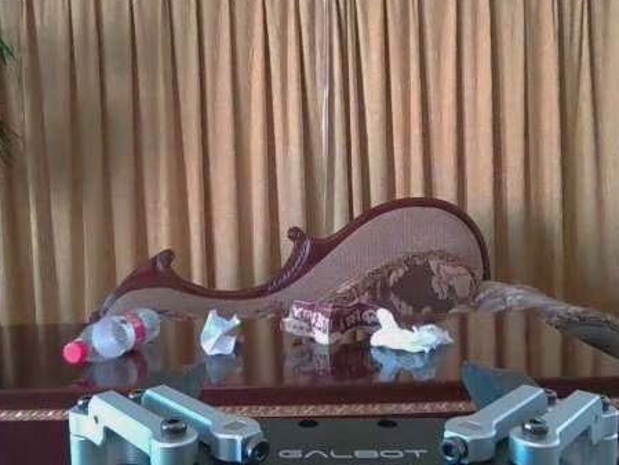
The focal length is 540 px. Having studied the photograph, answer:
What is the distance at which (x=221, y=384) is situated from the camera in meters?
0.704

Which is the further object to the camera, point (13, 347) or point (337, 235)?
point (337, 235)

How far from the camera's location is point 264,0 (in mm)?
2817

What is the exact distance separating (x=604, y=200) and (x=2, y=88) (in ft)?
10.580

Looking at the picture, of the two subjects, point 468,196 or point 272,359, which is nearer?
point 272,359

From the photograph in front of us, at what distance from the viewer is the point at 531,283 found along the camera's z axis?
282.6cm

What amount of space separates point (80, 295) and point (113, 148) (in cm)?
81.6

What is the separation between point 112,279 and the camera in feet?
9.488

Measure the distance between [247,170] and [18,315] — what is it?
1.434 m

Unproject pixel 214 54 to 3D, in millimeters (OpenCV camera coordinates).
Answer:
(-494, -925, 2831)

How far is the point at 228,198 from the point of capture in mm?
2833

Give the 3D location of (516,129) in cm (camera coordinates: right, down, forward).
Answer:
(108.1, -54.0, 283.2)

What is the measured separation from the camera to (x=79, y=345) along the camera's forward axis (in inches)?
29.96

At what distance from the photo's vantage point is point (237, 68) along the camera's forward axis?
9.317 feet

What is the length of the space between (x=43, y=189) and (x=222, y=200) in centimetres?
96.6

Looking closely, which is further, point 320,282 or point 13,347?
point 320,282

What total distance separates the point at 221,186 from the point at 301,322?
2013 mm

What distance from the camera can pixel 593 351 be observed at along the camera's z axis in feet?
2.645

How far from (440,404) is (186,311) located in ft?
5.385

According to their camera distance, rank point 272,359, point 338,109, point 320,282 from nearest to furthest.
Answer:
point 272,359 < point 320,282 < point 338,109

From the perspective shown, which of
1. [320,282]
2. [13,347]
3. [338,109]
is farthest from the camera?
[338,109]

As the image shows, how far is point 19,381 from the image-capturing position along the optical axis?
74.2cm

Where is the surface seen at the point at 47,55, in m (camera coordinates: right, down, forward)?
(-1.376, -0.928, 2.846)
